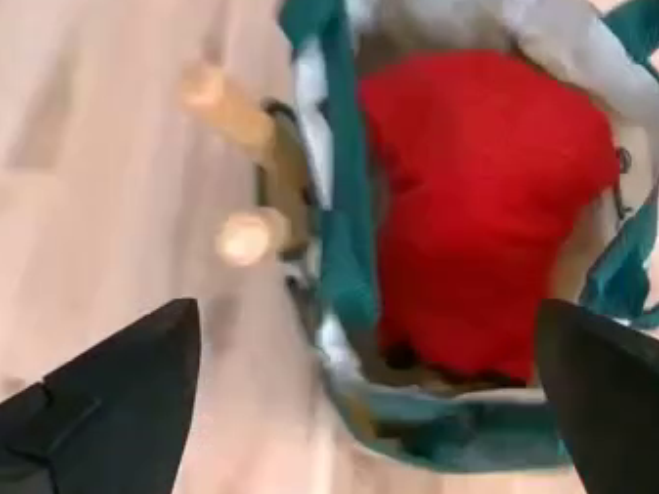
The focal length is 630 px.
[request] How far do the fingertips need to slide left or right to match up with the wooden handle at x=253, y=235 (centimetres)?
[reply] Left 3.0 centimetres.
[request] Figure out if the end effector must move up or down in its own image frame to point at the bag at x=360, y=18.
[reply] Up.
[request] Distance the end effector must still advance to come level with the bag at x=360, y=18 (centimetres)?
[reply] 17.1 centimetres.
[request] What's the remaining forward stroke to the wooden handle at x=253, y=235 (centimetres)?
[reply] 7.6 centimetres.
